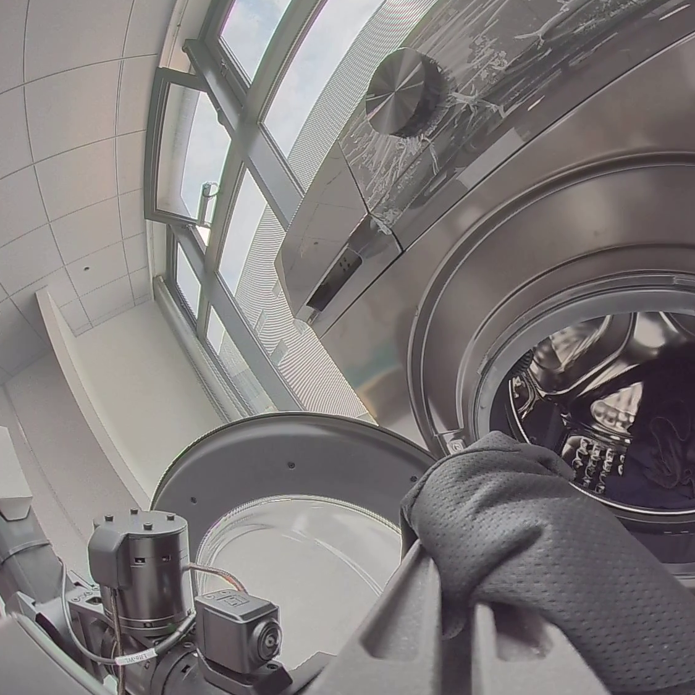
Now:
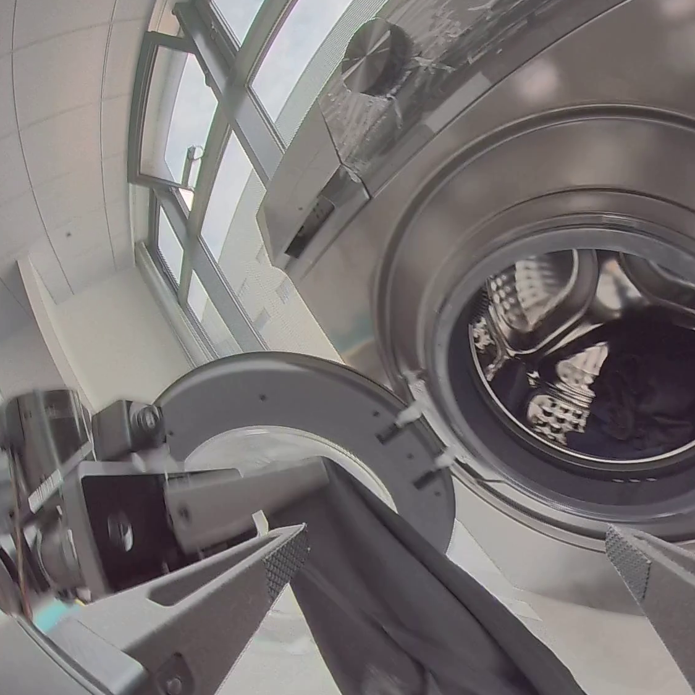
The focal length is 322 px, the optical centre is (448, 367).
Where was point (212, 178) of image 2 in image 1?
[227, 215]
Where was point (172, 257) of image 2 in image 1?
[190, 292]
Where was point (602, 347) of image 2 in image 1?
[638, 386]
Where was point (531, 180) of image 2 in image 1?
[592, 234]
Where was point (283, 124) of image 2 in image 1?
[296, 160]
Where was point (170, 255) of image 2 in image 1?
[188, 290]
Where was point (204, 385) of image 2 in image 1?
[226, 450]
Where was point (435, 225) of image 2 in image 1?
[478, 282]
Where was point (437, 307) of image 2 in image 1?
[480, 369]
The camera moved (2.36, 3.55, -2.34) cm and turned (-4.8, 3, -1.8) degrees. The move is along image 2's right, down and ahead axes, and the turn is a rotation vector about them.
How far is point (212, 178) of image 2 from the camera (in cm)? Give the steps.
Same point in image 1: (227, 215)
Lens distortion: too large to triangulate
Estimated depth ≈ 163.9 cm
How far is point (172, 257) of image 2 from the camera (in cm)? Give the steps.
Same point in image 1: (190, 292)
Lens distortion: too large to triangulate
Estimated depth ≈ 279.4 cm
